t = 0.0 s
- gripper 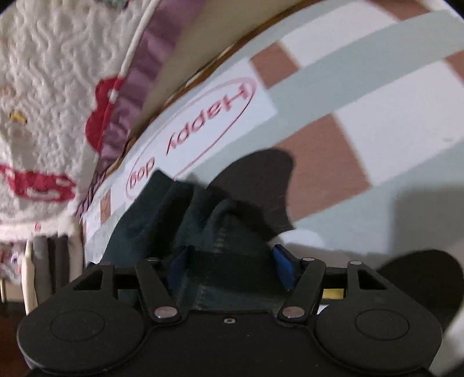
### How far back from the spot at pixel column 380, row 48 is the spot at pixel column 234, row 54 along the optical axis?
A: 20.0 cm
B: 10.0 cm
B

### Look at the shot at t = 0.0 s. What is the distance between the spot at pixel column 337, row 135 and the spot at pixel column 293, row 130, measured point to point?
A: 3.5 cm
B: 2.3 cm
A

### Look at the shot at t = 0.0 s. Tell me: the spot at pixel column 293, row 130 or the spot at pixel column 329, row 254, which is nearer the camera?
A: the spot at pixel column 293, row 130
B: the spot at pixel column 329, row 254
B

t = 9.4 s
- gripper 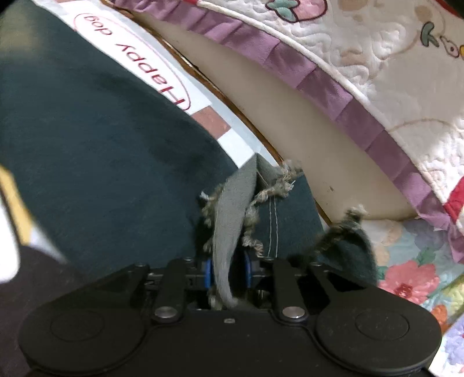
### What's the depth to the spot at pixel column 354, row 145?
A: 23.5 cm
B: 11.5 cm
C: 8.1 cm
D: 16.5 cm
A

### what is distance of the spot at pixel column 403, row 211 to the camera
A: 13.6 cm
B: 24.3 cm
B

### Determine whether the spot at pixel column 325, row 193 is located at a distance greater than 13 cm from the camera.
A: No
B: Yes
B

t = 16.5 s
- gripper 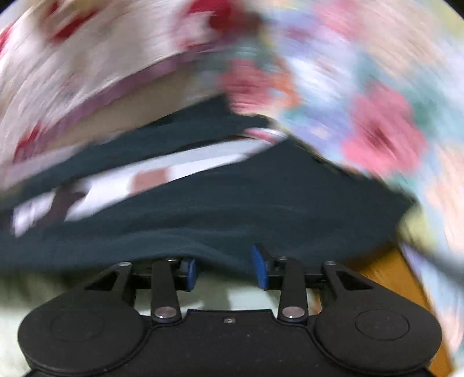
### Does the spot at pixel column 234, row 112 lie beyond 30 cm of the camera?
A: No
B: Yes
B

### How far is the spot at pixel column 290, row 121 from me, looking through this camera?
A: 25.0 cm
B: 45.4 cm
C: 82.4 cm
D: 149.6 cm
B

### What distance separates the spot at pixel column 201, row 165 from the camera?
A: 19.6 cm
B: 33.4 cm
B

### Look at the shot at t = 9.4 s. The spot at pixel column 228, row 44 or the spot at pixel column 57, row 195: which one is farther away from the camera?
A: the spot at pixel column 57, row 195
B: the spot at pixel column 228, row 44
B

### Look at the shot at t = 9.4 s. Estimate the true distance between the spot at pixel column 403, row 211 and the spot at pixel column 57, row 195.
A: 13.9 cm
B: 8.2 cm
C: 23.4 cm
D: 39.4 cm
D

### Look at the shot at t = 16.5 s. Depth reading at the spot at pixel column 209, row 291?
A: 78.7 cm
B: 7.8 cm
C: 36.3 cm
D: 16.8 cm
D

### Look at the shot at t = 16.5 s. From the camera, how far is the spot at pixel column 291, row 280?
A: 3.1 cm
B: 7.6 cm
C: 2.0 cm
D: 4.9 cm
B

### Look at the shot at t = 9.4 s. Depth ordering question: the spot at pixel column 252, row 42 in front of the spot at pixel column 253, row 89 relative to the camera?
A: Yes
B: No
A

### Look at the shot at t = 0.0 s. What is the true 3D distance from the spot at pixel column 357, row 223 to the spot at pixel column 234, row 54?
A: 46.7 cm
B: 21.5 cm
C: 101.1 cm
B

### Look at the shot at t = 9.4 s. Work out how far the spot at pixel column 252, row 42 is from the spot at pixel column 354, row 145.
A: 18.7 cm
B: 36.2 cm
A

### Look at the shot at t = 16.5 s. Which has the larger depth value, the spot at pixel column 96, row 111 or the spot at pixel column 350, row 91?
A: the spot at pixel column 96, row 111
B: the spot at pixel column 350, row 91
A

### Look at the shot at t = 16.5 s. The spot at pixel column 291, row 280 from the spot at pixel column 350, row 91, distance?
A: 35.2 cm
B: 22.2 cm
A

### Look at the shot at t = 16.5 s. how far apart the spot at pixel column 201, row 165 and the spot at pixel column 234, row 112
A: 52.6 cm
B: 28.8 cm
B

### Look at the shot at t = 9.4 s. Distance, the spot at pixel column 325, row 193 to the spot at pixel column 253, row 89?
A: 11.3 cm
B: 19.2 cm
B

